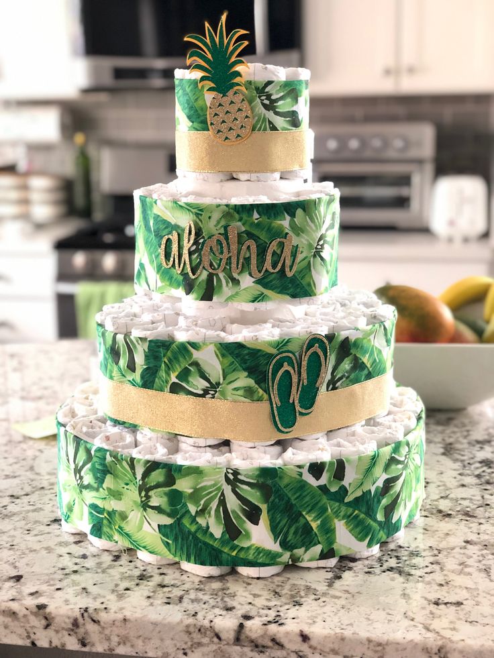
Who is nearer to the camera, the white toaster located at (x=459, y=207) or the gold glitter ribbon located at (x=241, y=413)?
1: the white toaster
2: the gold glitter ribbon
2
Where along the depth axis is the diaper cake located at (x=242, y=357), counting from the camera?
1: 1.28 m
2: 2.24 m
1
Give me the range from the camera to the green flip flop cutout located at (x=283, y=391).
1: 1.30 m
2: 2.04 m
1
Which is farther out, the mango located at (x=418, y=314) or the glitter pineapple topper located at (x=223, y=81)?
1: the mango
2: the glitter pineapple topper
1
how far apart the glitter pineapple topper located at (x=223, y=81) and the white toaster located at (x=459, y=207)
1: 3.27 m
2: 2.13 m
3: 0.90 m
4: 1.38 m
2
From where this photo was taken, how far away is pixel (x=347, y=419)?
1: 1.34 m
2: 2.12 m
1
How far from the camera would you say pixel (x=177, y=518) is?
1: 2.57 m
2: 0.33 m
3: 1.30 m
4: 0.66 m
3
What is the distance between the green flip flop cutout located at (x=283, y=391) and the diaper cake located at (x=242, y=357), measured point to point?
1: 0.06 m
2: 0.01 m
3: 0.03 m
1
